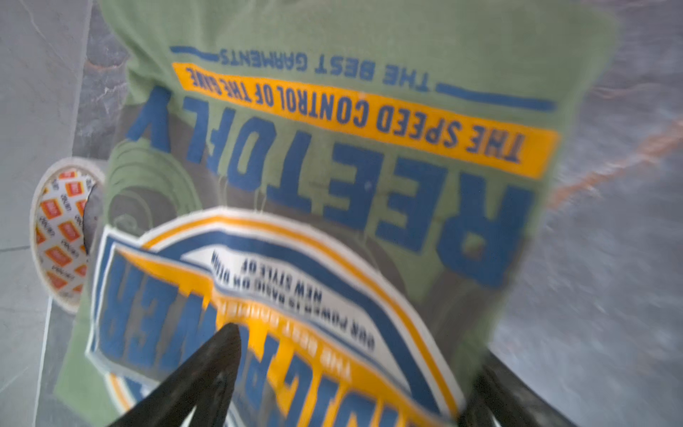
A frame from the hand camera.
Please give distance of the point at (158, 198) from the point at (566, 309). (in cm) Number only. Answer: 18.9
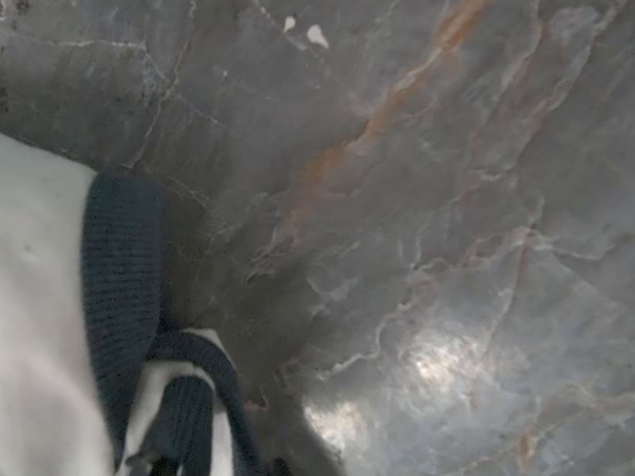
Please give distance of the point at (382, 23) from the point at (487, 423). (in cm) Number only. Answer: 10.2
